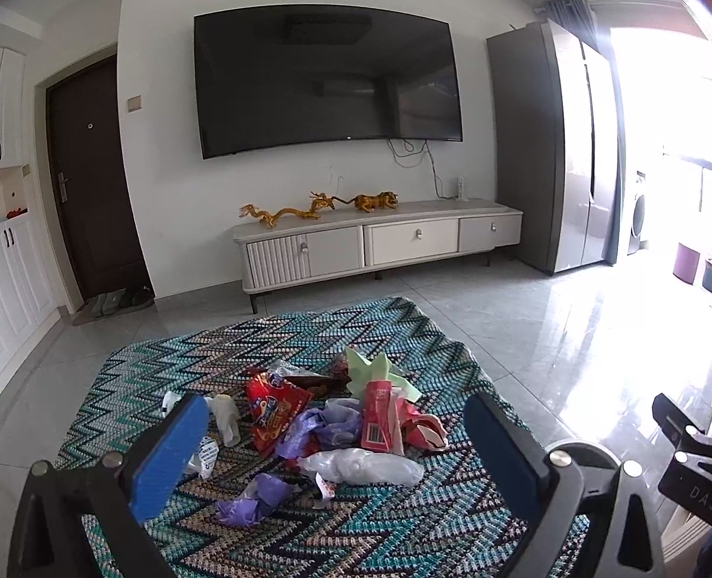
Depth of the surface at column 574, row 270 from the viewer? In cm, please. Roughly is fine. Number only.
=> 184
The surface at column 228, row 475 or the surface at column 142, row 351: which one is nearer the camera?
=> surface at column 228, row 475
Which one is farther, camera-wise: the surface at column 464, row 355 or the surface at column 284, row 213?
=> surface at column 284, row 213
